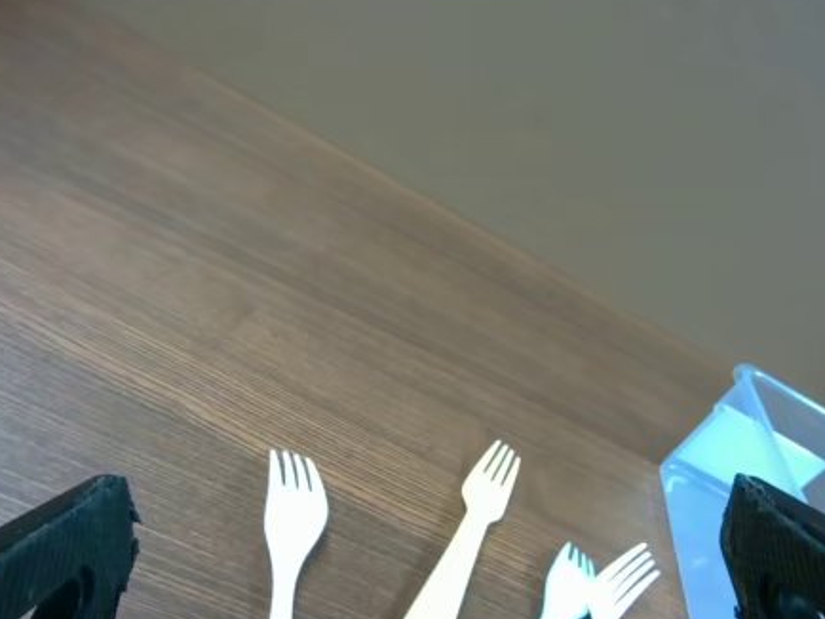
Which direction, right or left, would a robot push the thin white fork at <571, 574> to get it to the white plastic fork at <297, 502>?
left
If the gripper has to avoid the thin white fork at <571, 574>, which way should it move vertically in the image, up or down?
up
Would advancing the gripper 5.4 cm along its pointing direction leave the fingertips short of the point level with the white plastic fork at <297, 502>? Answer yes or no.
yes
